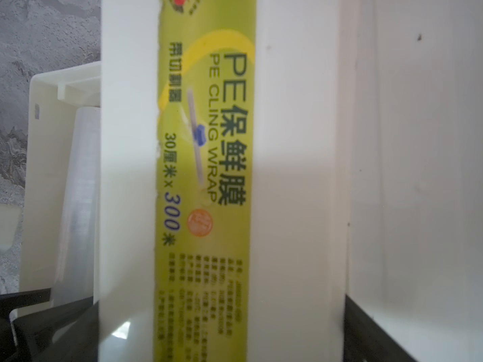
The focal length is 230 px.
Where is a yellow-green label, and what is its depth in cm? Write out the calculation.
Pixel: (207, 29)
Edge pixels: (157, 174), (251, 176)
Size in pixels = √((251 - 157)² + (176 - 174)²) = 94 px
True size ≈ 2.9 cm
Depth = focal length · true size / size in pixels = 230 · 2.9 / 94 = 7.1 cm
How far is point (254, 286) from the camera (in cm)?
6.8
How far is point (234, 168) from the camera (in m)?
0.07
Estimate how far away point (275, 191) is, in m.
0.07
